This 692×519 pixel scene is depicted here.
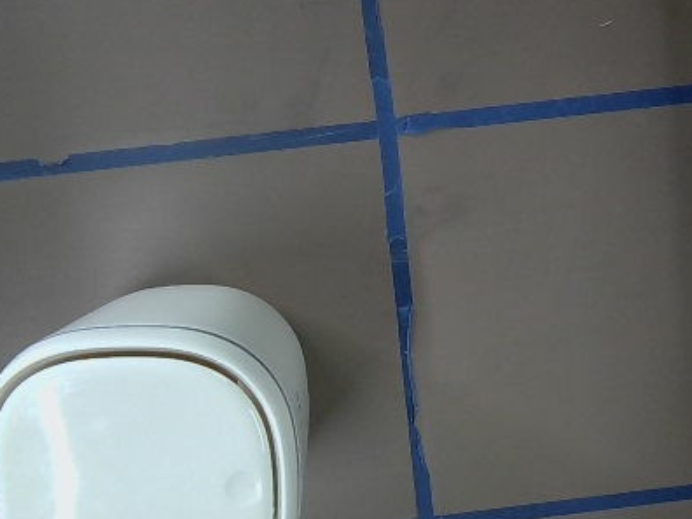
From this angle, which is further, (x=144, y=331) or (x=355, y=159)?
(x=355, y=159)

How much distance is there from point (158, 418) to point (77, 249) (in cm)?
16.2

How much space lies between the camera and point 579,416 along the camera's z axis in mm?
472

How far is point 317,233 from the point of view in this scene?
457 mm

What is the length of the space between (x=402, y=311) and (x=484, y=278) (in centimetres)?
5.1

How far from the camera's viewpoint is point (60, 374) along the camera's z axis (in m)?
0.333

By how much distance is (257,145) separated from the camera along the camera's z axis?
1.475ft

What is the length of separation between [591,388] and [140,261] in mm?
271

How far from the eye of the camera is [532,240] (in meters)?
0.454

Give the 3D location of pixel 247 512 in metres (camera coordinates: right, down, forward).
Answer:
(-0.042, 0.108, 0.345)

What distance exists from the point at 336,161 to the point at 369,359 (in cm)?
11.5

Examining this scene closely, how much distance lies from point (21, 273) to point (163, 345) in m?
0.176

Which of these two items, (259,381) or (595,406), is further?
(595,406)

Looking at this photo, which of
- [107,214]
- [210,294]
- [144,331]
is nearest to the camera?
[144,331]

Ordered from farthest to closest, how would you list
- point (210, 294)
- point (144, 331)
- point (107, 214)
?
point (107, 214) > point (210, 294) > point (144, 331)

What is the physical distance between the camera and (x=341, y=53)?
0.439 metres

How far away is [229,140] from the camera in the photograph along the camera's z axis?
1.474 ft

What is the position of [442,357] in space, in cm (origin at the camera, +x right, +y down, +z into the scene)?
(5.7, 5.7, 46.8)

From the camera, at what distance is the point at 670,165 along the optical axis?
0.443m

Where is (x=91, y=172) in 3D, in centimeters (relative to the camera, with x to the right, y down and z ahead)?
(-13.7, -4.7, 45.5)

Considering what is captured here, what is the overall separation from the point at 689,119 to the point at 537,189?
0.093 metres

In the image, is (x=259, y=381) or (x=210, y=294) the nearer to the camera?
(x=259, y=381)

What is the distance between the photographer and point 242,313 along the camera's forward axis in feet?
1.319
